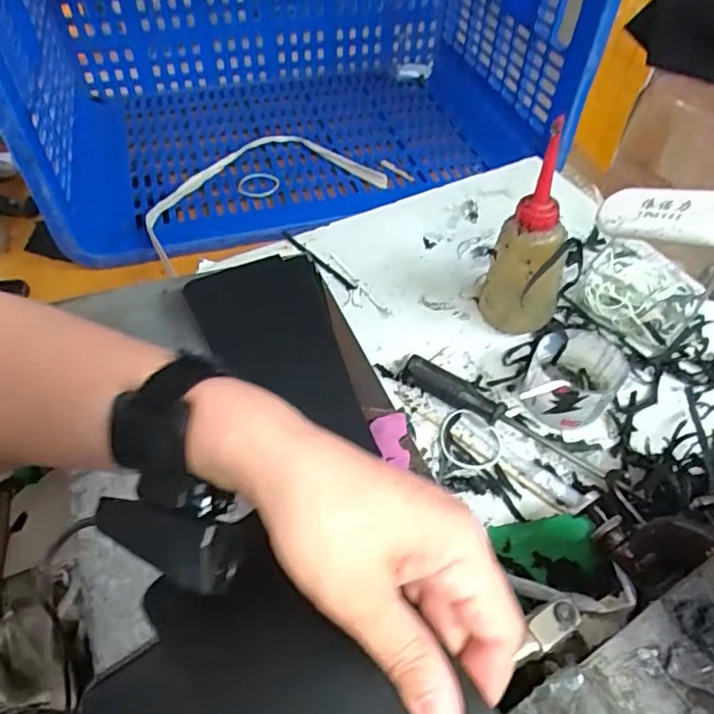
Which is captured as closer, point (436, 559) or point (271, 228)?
point (436, 559)

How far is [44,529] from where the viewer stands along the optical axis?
92.4 cm

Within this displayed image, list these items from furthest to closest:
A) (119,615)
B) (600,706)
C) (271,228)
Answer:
(271,228)
(119,615)
(600,706)

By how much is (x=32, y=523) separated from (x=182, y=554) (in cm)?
84.5

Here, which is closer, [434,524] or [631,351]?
[434,524]

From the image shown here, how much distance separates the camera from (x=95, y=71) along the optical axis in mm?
777

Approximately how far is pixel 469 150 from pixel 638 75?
1.469m

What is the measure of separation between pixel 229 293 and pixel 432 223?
0.777ft

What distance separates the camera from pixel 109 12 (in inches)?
29.49

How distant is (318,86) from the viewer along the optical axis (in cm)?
87.7

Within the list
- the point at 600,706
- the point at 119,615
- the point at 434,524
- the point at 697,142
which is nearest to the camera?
the point at 434,524

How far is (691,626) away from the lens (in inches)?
9.57

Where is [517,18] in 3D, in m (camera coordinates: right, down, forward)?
(0.212, -0.448, 0.741)

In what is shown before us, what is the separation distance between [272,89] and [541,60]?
0.428 m

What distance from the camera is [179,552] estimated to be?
0.241 metres

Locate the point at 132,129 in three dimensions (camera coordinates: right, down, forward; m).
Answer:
(-0.309, -0.313, 0.773)

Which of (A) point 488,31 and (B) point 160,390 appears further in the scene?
(A) point 488,31

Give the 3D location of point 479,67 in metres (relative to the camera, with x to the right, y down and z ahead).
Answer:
(0.180, -0.424, 0.820)

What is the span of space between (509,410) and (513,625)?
0.887 ft

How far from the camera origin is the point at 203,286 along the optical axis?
491 mm

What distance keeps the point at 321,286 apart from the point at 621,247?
0.317 metres

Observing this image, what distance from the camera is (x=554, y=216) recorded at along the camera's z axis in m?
0.445

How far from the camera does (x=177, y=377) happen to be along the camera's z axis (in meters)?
0.236
